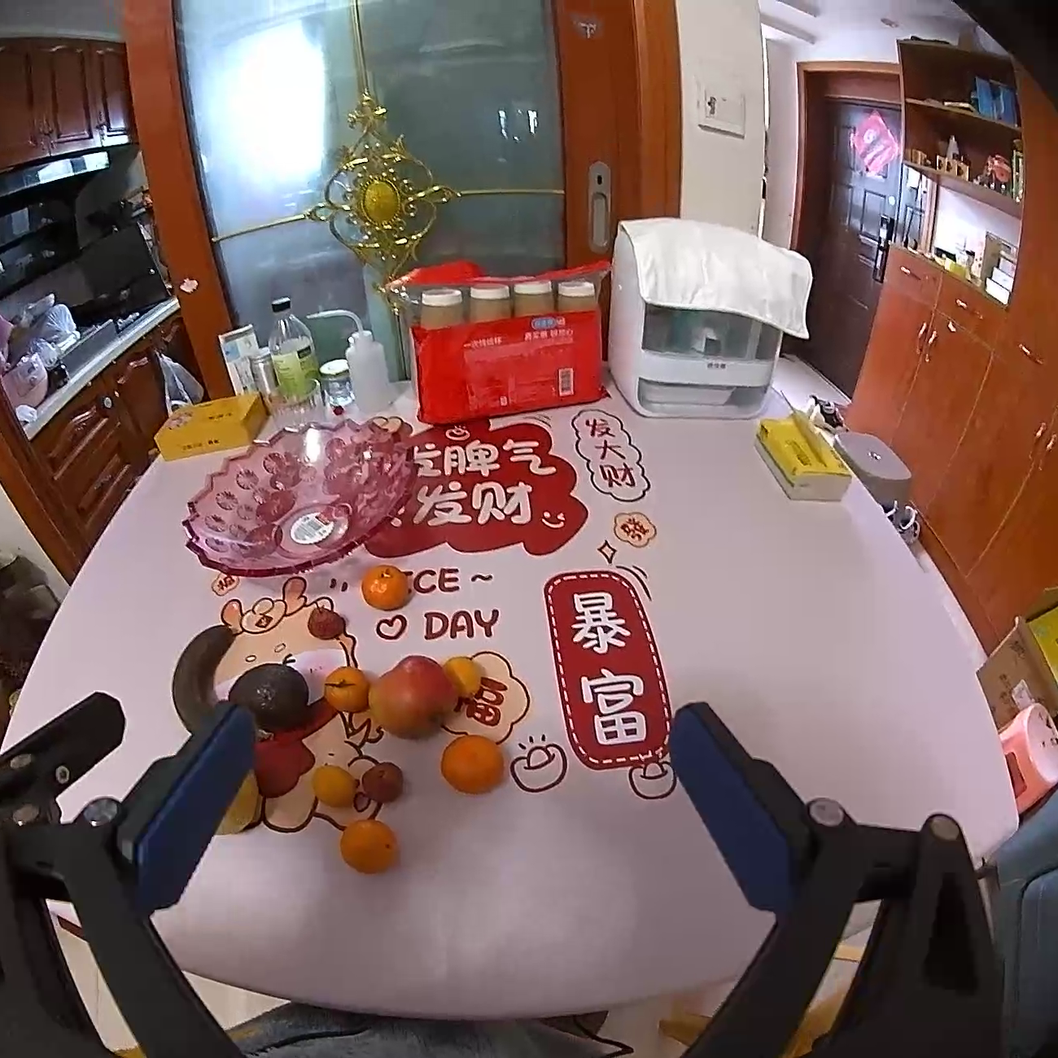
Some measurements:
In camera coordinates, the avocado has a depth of 37.5 centimetres.
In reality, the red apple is 6.6 centimetres wide.
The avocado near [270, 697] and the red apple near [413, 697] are 12.2 centimetres apart.
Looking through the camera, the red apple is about 35.9 centimetres away.
